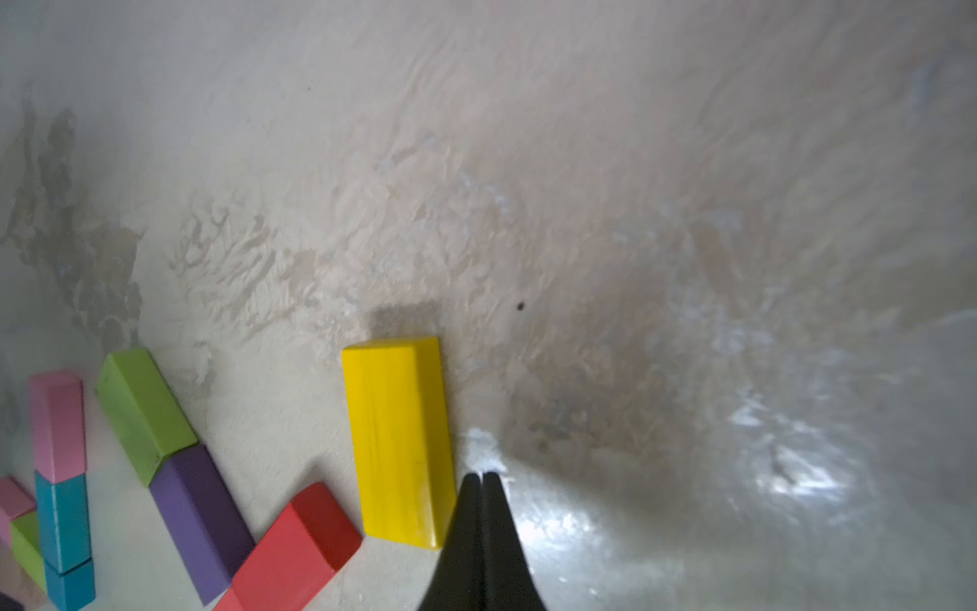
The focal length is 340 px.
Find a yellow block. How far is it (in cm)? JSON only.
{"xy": [395, 385], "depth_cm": 10.6}
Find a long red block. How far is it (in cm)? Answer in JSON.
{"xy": [310, 542], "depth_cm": 12.6}
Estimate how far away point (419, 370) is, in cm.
10.4
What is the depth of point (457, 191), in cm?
10.6
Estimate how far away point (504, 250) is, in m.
0.102
